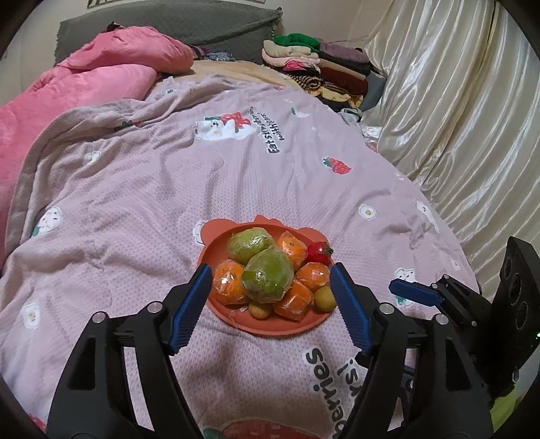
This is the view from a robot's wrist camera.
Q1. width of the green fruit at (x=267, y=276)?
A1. Approximately 0.04 m

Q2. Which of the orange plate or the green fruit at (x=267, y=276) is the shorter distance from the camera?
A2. The green fruit

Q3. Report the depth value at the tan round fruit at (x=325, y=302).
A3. Approximately 0.19 m

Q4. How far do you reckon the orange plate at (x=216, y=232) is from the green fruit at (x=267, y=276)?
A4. Approximately 0.09 m

